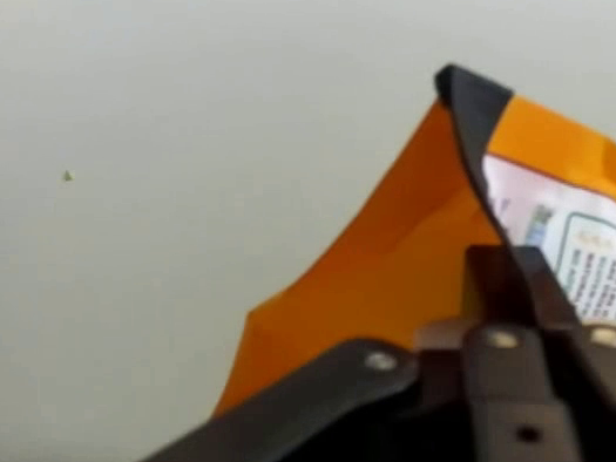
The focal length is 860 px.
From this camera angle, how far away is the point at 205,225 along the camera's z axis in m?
0.439

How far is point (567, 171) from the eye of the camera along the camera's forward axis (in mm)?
180

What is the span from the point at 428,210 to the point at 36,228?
30.8 centimetres

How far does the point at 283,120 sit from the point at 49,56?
0.117 m

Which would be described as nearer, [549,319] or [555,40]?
[549,319]

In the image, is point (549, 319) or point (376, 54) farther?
point (376, 54)

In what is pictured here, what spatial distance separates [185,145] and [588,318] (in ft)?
0.942

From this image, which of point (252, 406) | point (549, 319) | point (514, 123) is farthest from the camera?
point (514, 123)

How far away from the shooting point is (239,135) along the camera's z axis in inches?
16.96

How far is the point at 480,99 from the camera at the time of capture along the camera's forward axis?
0.583 ft

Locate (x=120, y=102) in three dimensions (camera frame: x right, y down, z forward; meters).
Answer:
(-0.092, -0.064, 0.427)

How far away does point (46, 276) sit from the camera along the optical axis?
443 mm

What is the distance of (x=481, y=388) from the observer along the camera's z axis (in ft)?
0.366

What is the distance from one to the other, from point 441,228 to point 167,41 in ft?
0.922

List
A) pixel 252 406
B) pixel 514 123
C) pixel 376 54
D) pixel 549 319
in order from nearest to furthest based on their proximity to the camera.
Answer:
pixel 252 406 → pixel 549 319 → pixel 514 123 → pixel 376 54

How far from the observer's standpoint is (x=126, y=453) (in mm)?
461

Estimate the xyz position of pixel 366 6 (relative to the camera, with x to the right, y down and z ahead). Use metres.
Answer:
(0.029, -0.111, 0.420)

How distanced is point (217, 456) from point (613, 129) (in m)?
0.380

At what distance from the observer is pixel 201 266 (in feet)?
1.453

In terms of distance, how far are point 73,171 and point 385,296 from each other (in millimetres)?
293

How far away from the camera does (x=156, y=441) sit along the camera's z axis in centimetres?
46.0

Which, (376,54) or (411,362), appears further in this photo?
(376,54)

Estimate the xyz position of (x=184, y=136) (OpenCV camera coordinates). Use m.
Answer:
(-0.061, -0.047, 0.431)
